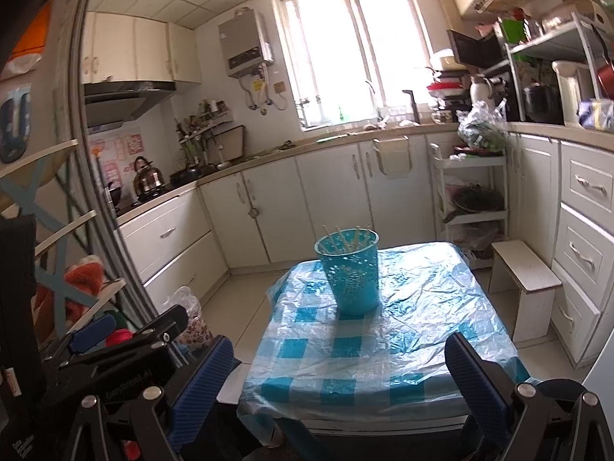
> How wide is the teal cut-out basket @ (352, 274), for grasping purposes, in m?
Roughly 0.108 metres
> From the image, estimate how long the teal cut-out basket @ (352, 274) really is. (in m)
Roughly 0.190 metres
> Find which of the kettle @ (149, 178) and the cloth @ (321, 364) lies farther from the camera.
The kettle
